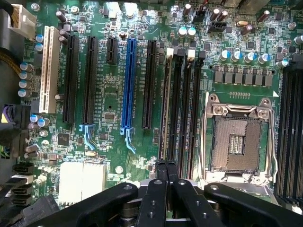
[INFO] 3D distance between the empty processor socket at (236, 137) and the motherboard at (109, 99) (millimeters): 141
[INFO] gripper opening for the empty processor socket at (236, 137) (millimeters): 49
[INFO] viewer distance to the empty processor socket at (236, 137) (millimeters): 195
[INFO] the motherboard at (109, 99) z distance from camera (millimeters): 197
